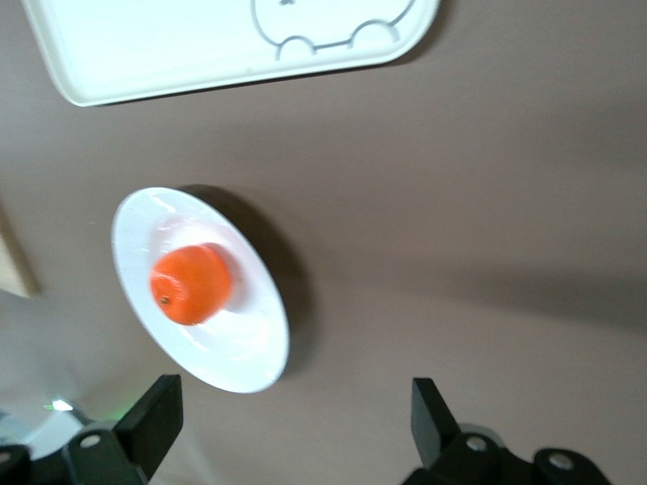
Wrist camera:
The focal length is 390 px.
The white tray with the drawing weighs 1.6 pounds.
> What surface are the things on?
They are on a plain, smooth, greyish-brown surface.
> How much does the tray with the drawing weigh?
The tray with the drawing weighs 1.6 pounds.
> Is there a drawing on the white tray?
Yes, a line drawing.
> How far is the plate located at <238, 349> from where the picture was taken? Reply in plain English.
Somewhere near 40.7 centimetres.
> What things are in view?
There is an orange fruit on a white oval plate, a white tray with a line drawing, part of a pale object at the left edge, and black gripper jaws.
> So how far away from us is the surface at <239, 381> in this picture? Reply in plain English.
Depth: 39.7 centimetres.
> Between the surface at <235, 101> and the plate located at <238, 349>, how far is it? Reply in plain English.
Looks like 24.5 centimetres.
